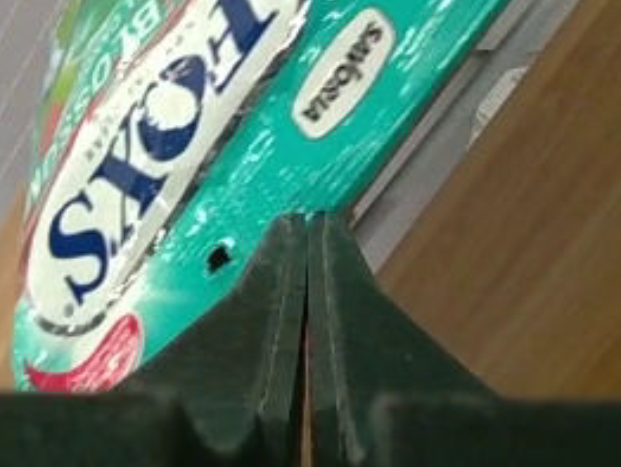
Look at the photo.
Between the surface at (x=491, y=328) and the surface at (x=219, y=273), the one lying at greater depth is the surface at (x=491, y=328).
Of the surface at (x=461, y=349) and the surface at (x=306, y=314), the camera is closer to the surface at (x=306, y=314).
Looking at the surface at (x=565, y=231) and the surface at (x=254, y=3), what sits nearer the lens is the surface at (x=254, y=3).
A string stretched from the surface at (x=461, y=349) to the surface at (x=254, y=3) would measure 23.7 cm.
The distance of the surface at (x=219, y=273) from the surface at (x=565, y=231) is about 20.9 cm.
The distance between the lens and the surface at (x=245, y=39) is 15.6 cm.
